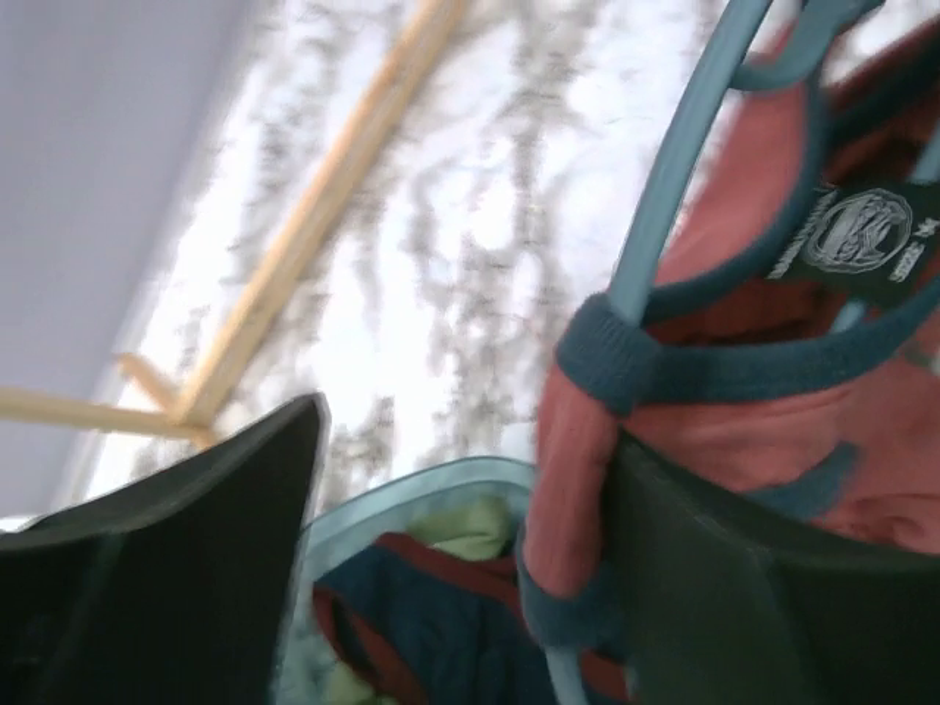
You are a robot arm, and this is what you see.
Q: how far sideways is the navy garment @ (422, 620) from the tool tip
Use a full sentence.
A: Centering the tool tip on the navy garment @ (422, 620) calls for a sideways translation of 2.7 centimeters left.
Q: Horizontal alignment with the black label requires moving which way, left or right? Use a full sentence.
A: Aligning the TCP with the black label requires a shift to the right.
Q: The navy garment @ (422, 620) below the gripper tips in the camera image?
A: Yes.
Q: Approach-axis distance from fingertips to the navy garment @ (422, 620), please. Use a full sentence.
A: Counting only the direction the gripper points, the navy garment @ (422, 620) is ahead of the jaw tips by 2.8 centimeters.
